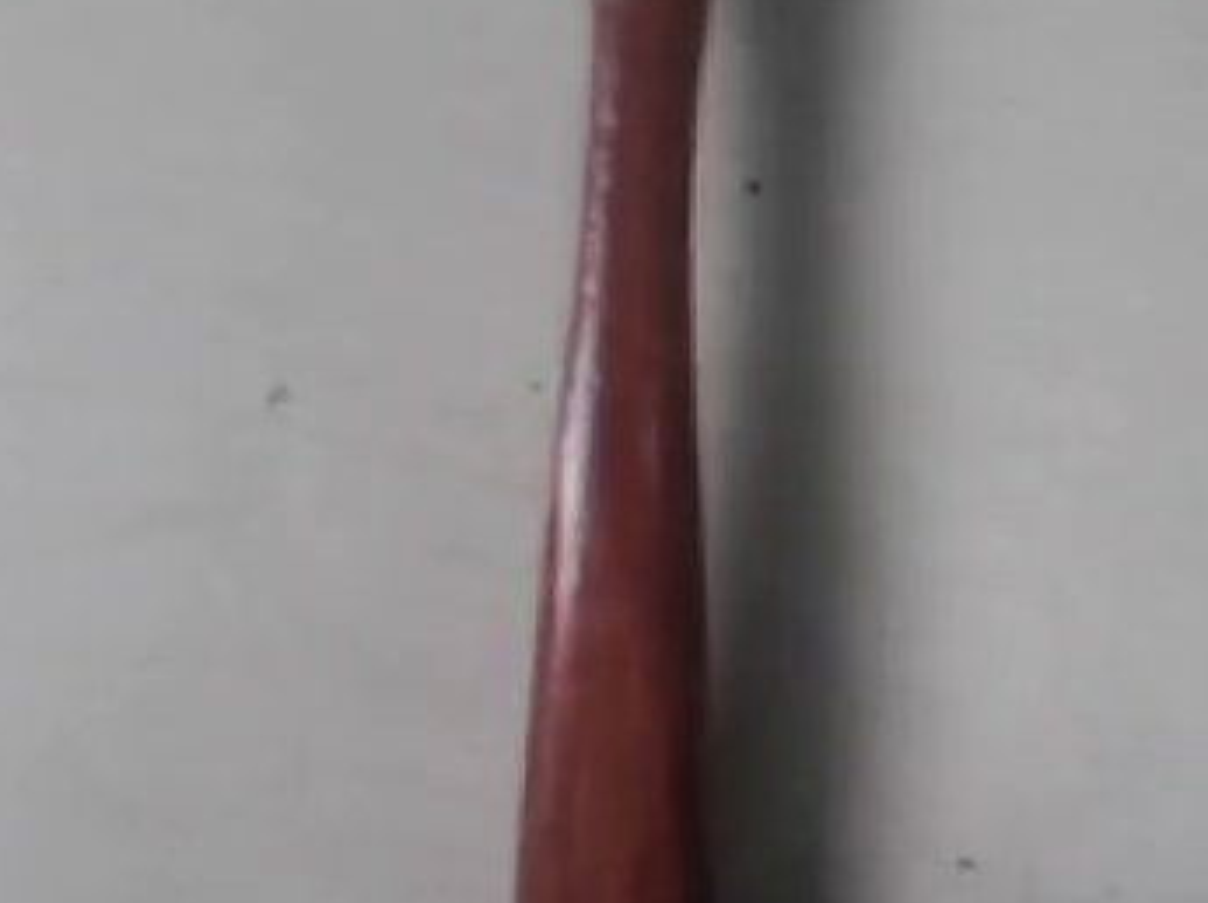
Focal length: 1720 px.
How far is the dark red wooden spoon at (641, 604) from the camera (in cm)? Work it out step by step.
Physical size ≈ 1.1 cm
Endpoints: (542, 603), (703, 606)
Apparent size = √((703 − 542)² + (606 − 603)²) = 161 px
Distance from the camera = focal length × physical size ÷ apparent size = 1720 × 1.1 ÷ 161 = 11.8 cm
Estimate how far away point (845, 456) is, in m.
0.124
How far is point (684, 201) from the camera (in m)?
0.115
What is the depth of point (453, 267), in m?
0.125
